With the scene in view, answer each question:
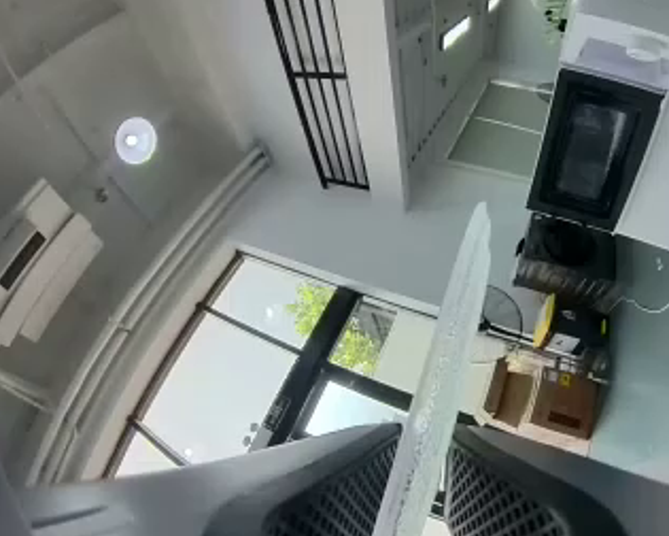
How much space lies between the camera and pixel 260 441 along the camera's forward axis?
10.424ft

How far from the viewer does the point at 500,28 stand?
13.007ft

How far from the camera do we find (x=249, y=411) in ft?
11.390

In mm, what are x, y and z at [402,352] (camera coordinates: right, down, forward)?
(723, 933, 3410)

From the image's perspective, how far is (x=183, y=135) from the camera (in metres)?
4.047

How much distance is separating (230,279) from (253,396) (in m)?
1.602

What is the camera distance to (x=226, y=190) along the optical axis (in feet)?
14.188

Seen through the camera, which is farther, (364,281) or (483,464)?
(364,281)

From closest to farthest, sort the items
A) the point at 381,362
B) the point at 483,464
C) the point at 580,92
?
1. the point at 483,464
2. the point at 580,92
3. the point at 381,362

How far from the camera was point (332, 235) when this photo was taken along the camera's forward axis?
398.0 cm

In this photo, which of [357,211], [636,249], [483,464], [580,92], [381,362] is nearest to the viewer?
[483,464]

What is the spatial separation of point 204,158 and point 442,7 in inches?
140.33

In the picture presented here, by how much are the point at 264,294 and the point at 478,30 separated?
4.918m

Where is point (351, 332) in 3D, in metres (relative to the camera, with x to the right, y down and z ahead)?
(0.181, 0.752, 3.712)

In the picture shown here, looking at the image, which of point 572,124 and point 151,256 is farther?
point 151,256

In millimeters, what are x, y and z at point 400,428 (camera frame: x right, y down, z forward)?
(19, 53, 97)

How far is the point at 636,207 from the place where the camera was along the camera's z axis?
52.1 cm

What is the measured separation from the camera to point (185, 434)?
3.512 meters

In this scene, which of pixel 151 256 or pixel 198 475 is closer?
pixel 198 475

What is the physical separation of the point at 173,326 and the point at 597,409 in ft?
15.682

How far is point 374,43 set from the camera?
2.379m

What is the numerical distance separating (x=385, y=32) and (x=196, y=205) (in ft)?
10.196

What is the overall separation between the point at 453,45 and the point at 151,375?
5661mm
